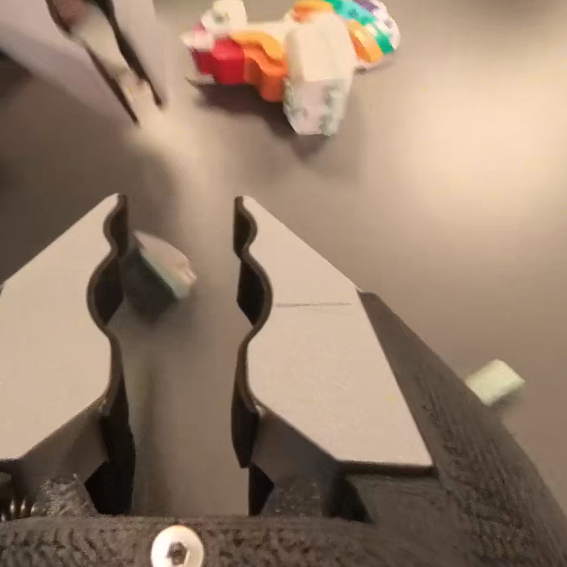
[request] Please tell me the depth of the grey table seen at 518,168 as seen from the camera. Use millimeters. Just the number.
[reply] 230
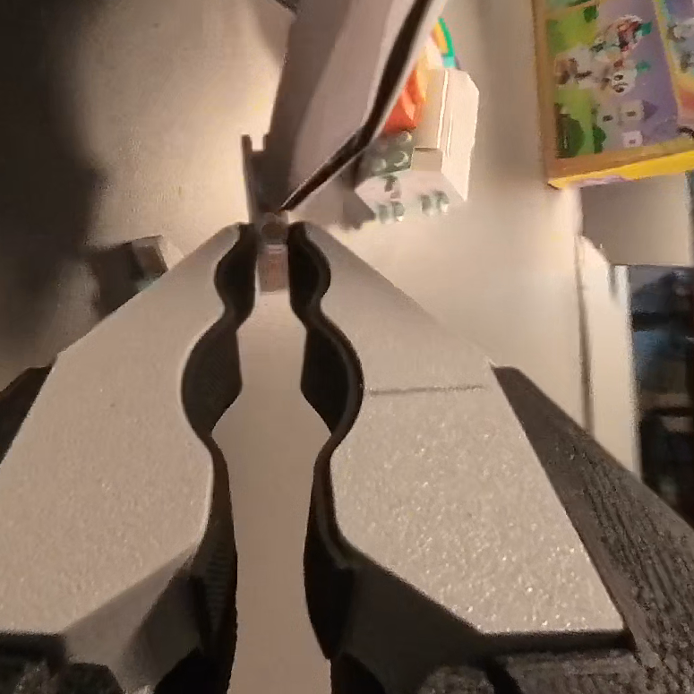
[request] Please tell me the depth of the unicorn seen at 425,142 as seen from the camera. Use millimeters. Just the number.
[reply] 227
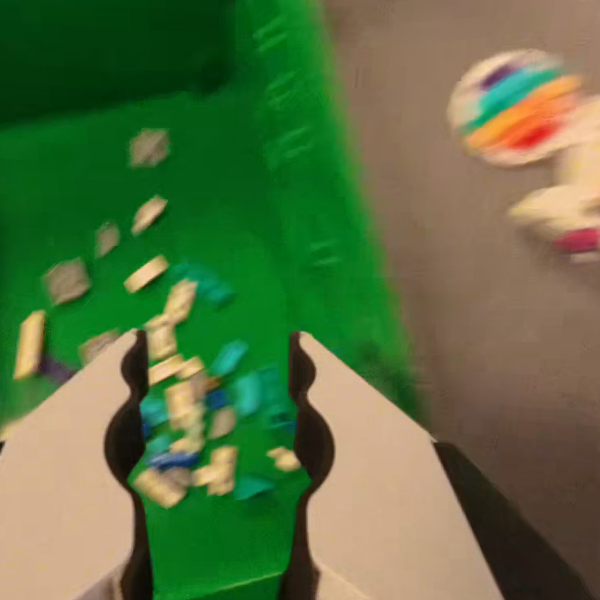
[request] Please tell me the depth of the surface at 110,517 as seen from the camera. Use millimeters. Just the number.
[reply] 70
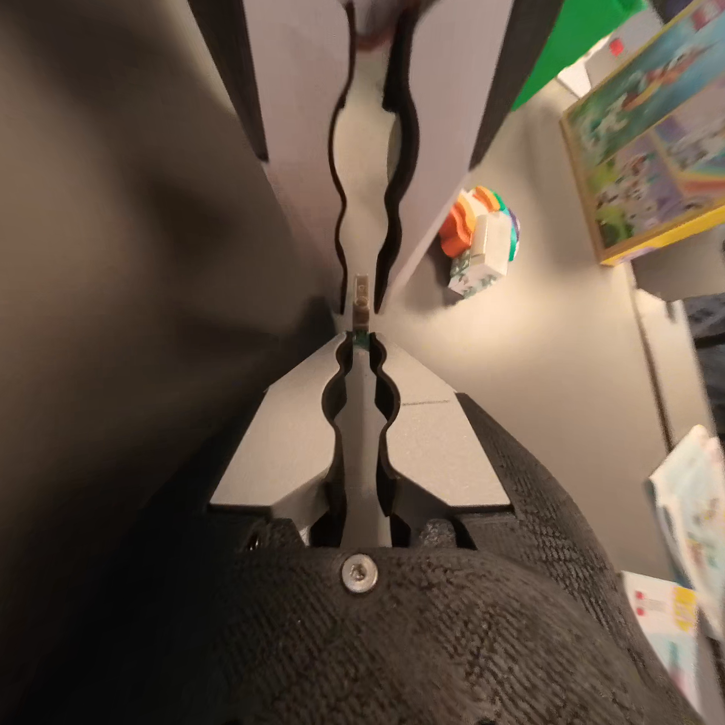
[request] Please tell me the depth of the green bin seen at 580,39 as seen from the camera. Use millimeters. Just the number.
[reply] 245
